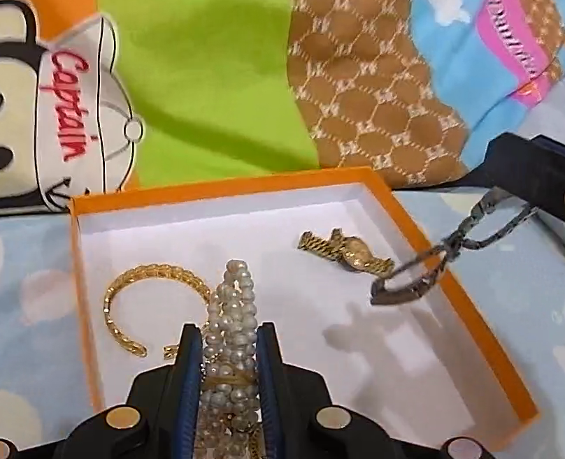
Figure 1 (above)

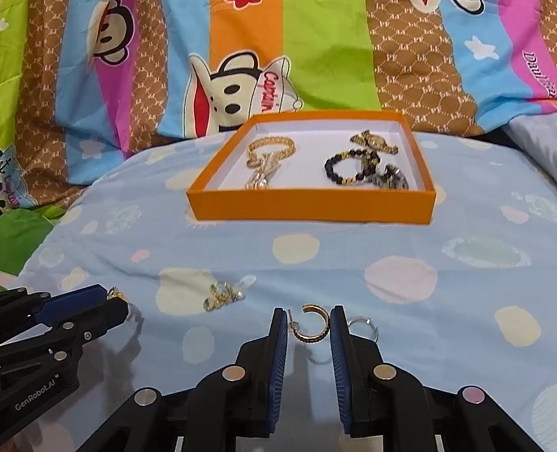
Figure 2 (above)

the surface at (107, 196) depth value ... 35.7 cm
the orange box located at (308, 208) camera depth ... 22.7 cm
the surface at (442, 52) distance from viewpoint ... 36.2 cm
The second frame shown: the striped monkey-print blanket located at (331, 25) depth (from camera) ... 39.8 cm
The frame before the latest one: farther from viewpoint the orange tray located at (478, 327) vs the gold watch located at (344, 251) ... The gold watch
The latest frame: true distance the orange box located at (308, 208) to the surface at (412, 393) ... 17.6 cm
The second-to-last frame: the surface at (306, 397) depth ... 8.9 cm
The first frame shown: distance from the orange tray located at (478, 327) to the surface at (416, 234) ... 7.4 cm
